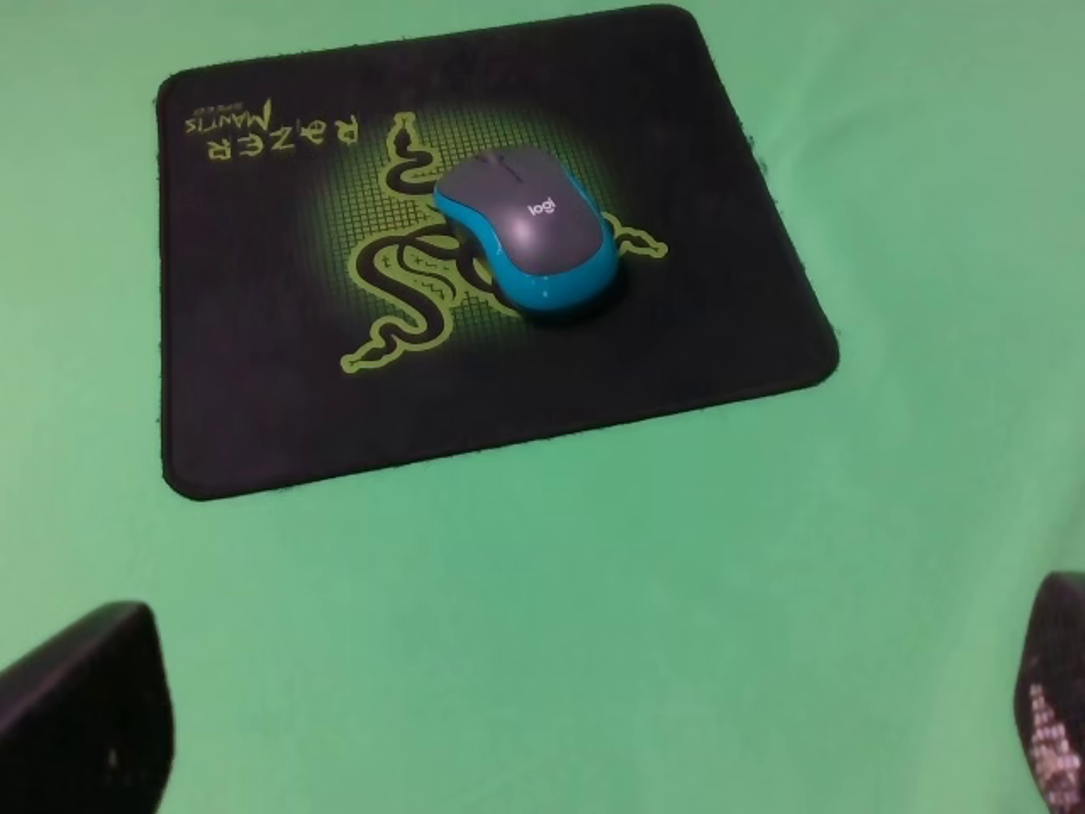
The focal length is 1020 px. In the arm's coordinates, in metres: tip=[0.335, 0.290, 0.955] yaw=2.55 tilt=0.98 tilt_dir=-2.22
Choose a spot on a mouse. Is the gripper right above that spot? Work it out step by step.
Mouse: at (529, 229)
Going straight down, the gripper lands: below the image
Gap right in the image: about 0.004 m
Gap up in the image: about 0.247 m
Image right, in the arm's axes = (cos(yaw), sin(yaw)) = (cos(2.55), sin(2.55)) = (-0.830, 0.558)
Image up, in the arm's axes = (-sin(yaw), cos(yaw)) = (-0.558, -0.830)
Move = gap right * image right + gap up * image up = 0.004 * (-0.830, 0.558) + 0.247 * (-0.558, -0.830) = (-0.141, -0.203) m
New position = tip + move = (0.335, 0.290) + (-0.141, -0.203) = (0.194, 0.087) m
Length of the move = sqrt((-0.141)^2 + (-0.203)^2) = 0.247 m
Lined up (within 0.02 m)? 0.247 >= 0.02, so no
